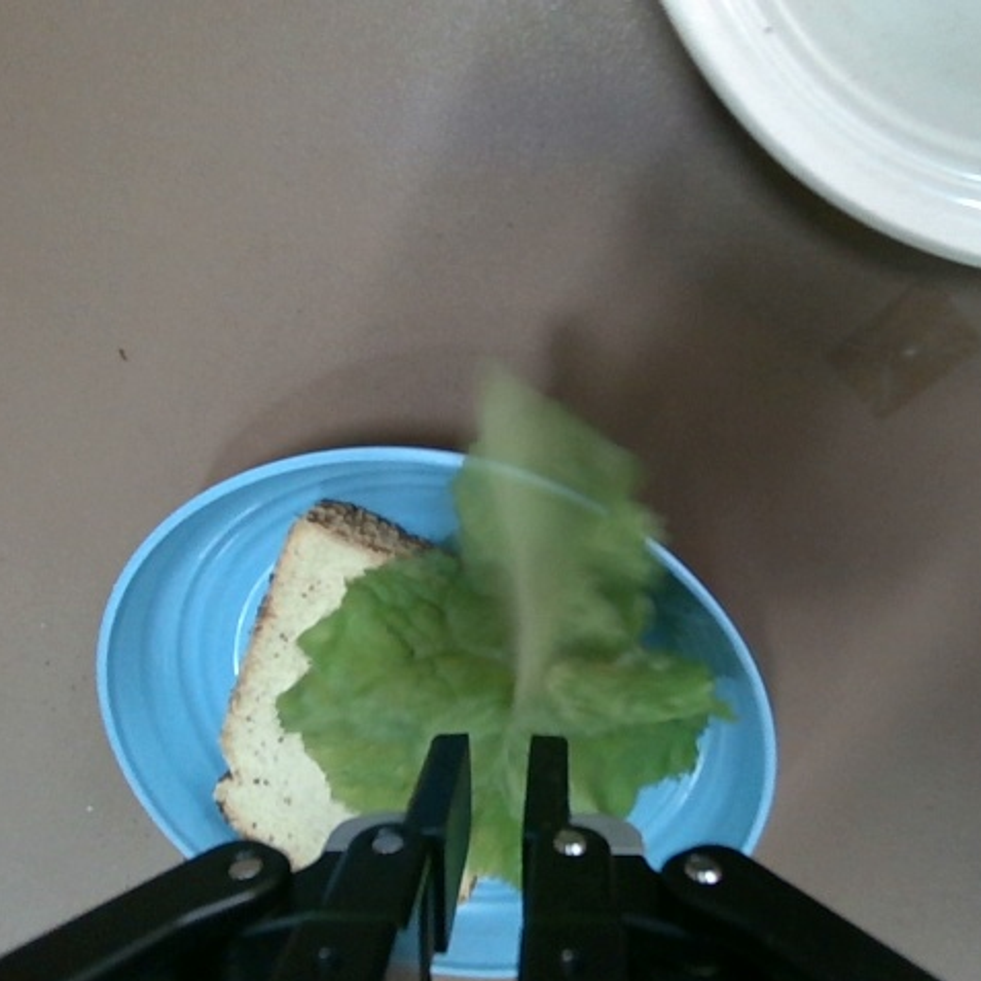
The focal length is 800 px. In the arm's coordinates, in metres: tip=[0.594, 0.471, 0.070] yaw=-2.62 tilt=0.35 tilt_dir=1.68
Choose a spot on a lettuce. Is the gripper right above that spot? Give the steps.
Lettuce: at (502, 638)
Spot straight below the gripper: (526, 698)
Gap right in the picture ≈ -0.008 m
Gap up in the picture ≈ 0.008 m
Picture right, in the arm's axes = (cos(yaw), sin(yaw)) = (cos(-2.62), sin(-2.62)) = (-0.867, -0.498)
Picture up, in the arm's axes = (-sin(yaw), cos(yaw)) = (0.498, -0.867)
Move = gap right × picture right + gap up × picture up = -0.008 × (-0.867, -0.498) + 0.008 × (0.498, -0.867) = (0.011, -0.003) m
New position = tip + move = (0.594, 0.471) + (0.011, -0.003) = (0.605, 0.468) m
Distance to move = √(0.011² + (-0.003)²) = 0.011 m
Lined up (within 0.02 m)? 0.011 < 0.02, so yes
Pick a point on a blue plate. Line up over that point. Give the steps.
Blue plate: at (177, 618)
Spot straight below the gripper: (526, 698)
Gap right in the picture ≈ -0.106 m
Gap up in the picture ≈ -0.002 m
Picture right, in the arm's axes = (cos(yaw), sin(yaw)) = (cos(-2.62), sin(-2.62)) = (-0.867, -0.498)
Picture up, in the arm's axes = (-sin(yaw), cos(yaw)) = (0.498, -0.867)
Move = gap right × picture right + gap up × picture up = -0.106 × (-0.867, -0.498) + (-0.002) × (0.498, -0.867) = (0.091, 0.055) m
New position = tip + move = (0.594, 0.471) + (0.091, 0.055) = (0.685, 0.526) m
Distance to move = √(0.091² + 0.055²) = 0.106 m
Lined up before moving (within 0.02 m)? 0.106 ≥ 0.02, so no
